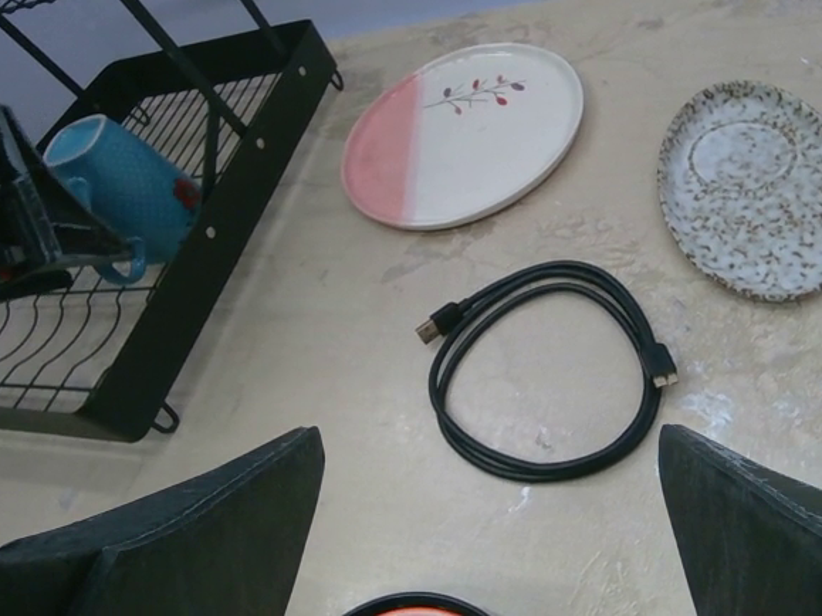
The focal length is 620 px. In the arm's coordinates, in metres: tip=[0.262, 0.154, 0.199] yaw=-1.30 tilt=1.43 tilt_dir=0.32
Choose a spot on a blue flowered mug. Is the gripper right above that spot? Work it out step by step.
Blue flowered mug: at (114, 172)
Spot straight below the gripper: (623, 599)
Error right in the image: about -0.317 m
Error up in the image: about 0.290 m
Image right, in the arm's axes = (cos(yaw), sin(yaw)) = (cos(-1.30), sin(-1.30)) = (0.267, -0.964)
Image up, in the arm's axes = (-sin(yaw), cos(yaw)) = (0.964, 0.267)
Move = error right * image right + error up * image up = -0.317 * (0.267, -0.964) + 0.290 * (0.964, 0.267) = (0.195, 0.383) m
New position = tip + move = (0.262, 0.154) + (0.195, 0.383) = (0.457, 0.537) m
Length of the move = sqrt(0.195^2 + 0.383^2) = 0.430 m
Lined up (within 0.02 m)? 0.430 >= 0.02, so no
